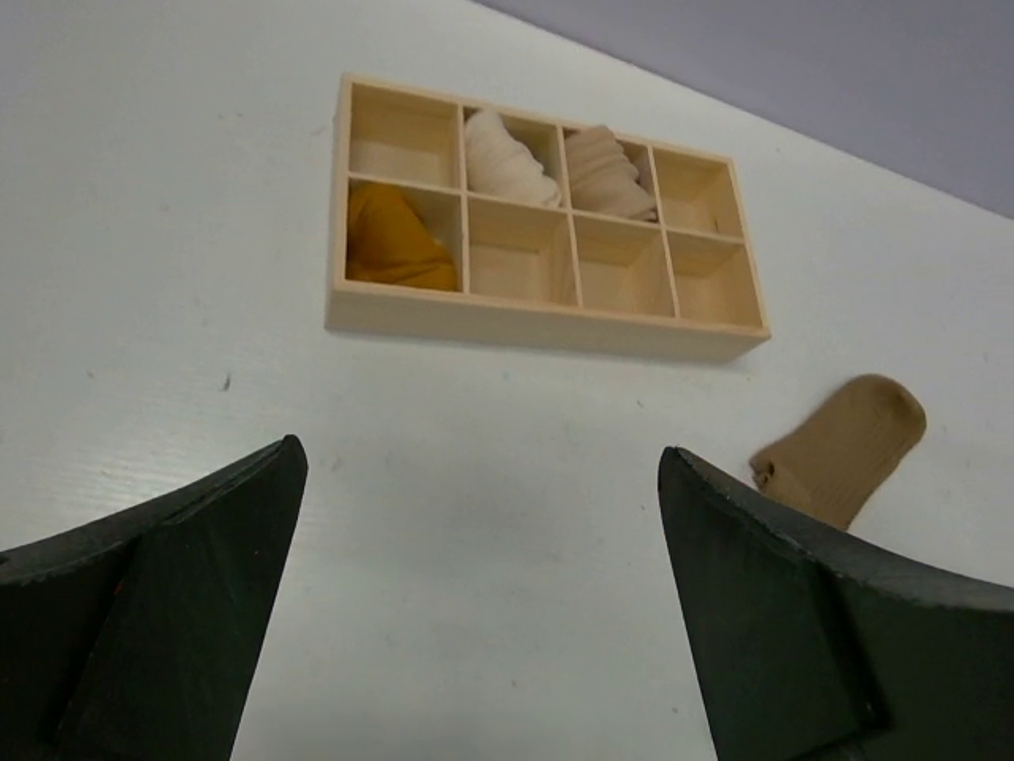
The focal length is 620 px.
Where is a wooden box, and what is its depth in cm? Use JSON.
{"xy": [555, 278], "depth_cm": 43.7}
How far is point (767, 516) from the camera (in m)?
0.10
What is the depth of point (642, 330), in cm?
42.5
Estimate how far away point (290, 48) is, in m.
0.46
